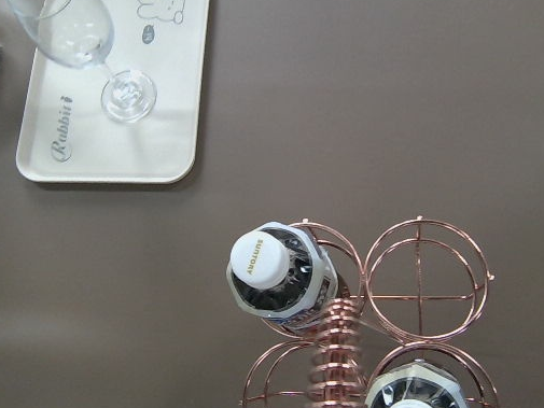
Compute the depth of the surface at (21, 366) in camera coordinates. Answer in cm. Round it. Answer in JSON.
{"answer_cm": 56}

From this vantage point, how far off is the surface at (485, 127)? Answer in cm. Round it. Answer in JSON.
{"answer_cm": 57}

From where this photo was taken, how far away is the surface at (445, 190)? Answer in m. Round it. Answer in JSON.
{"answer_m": 0.56}

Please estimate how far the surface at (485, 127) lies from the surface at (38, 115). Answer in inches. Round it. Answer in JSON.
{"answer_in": 21}

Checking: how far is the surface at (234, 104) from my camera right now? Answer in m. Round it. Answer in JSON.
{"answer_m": 0.62}

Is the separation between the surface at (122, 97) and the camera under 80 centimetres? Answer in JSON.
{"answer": true}

